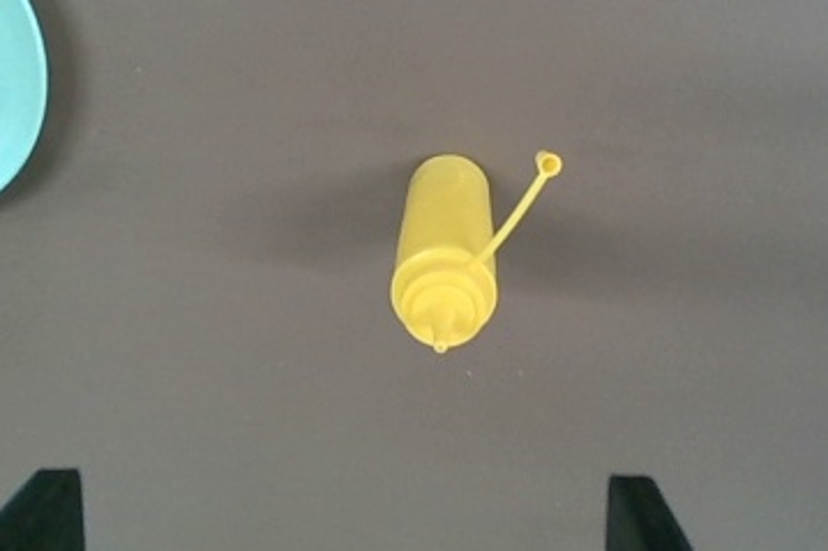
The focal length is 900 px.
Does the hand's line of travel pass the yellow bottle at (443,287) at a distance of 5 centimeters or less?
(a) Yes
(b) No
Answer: a
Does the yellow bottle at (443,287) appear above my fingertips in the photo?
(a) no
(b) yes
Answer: b
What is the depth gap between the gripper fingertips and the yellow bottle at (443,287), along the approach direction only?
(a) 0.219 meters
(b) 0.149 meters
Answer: a
